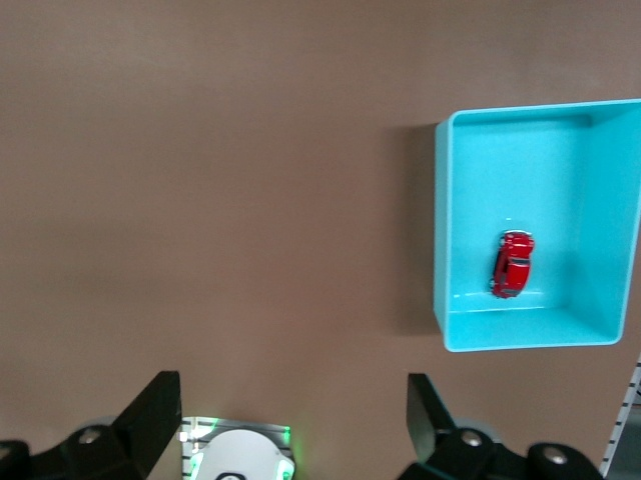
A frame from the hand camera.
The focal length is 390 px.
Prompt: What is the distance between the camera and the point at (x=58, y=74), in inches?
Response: 21.5

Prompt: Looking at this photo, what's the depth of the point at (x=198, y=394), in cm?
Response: 68.4

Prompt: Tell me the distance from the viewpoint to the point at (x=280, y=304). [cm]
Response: 63.5

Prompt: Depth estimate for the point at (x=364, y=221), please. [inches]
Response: 23.4

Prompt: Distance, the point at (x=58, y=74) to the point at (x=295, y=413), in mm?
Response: 654

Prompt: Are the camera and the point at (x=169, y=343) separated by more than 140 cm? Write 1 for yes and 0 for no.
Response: 0

